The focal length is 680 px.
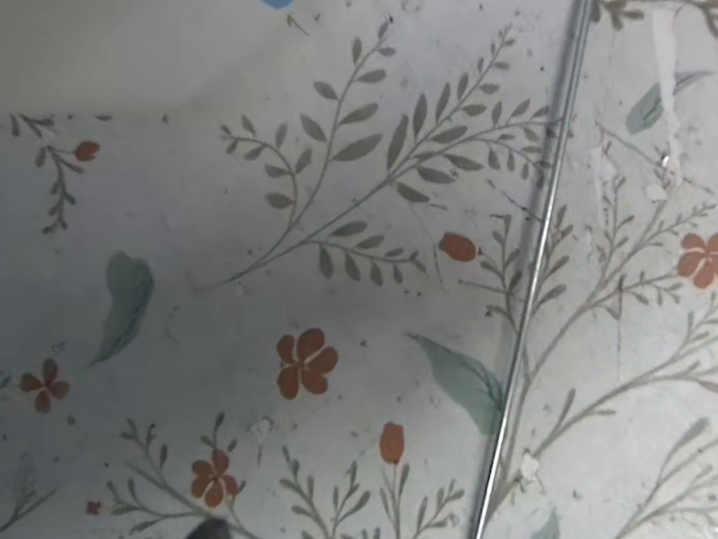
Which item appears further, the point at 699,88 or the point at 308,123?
the point at 308,123

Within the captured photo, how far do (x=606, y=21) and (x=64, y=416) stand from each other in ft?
0.56

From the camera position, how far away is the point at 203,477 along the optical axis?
0.20 metres

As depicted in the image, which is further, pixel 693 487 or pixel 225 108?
pixel 225 108

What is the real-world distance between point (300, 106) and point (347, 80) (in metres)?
0.01

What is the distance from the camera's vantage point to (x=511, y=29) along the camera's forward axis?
0.539ft

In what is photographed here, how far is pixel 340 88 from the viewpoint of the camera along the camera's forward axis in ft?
0.58

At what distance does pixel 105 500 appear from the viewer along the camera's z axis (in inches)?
8.02

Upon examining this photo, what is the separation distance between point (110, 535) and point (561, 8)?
6.75 inches

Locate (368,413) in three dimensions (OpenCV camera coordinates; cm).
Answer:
(0.5, 3.3, 18.4)

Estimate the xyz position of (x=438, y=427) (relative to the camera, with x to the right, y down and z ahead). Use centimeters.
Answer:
(2.2, 3.7, 18.0)

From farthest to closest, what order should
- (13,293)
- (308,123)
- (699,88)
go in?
(13,293)
(308,123)
(699,88)

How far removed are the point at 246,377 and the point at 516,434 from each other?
7.0 centimetres

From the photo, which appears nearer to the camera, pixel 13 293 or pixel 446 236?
pixel 446 236

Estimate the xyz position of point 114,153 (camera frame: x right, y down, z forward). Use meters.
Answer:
(-0.061, -0.030, 0.194)

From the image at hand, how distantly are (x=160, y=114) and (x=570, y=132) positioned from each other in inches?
4.19

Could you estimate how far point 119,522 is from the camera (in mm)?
203

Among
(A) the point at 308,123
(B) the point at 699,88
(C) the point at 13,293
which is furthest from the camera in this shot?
(C) the point at 13,293

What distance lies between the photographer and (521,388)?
173mm

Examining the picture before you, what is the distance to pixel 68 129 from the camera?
0.20m

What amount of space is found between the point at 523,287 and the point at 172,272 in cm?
9.1

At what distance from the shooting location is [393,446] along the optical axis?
183 mm

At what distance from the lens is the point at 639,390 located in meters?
0.17
